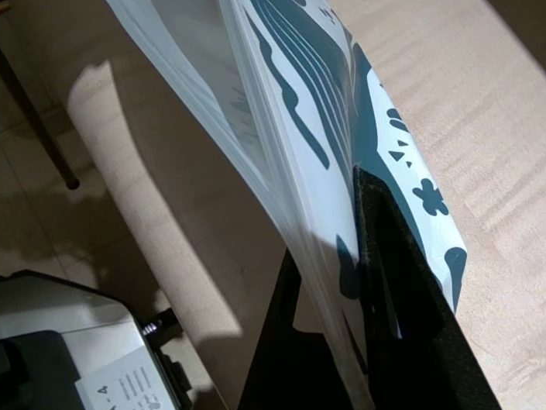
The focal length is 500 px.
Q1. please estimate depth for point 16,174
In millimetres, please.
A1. ~1021 mm

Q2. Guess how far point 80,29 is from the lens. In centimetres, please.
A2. ~23.7 cm

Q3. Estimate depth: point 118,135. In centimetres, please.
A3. ~22.6 cm

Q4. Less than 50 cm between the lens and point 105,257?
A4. no

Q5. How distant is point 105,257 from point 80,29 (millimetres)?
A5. ~796 mm

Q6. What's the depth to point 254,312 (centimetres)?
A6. ~20.1 cm

